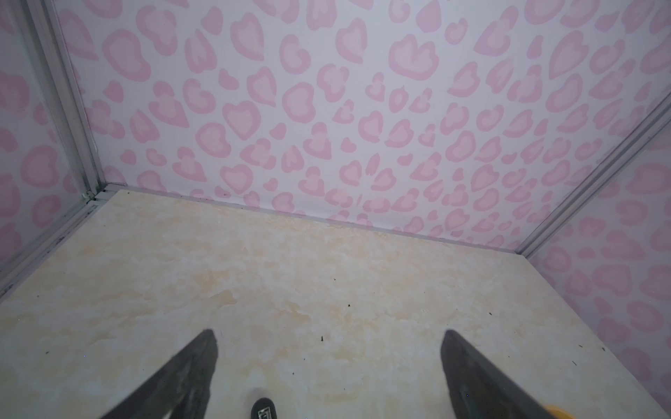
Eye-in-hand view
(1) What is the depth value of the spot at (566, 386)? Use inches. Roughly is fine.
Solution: 17 in, roughly.
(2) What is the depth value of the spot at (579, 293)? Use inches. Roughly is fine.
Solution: 25 in, roughly.
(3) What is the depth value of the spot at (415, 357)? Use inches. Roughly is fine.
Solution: 16 in, roughly.
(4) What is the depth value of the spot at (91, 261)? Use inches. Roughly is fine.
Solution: 15 in, roughly.
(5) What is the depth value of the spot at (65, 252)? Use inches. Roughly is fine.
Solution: 15 in, roughly.
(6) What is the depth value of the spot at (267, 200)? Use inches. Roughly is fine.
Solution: 23 in, roughly.
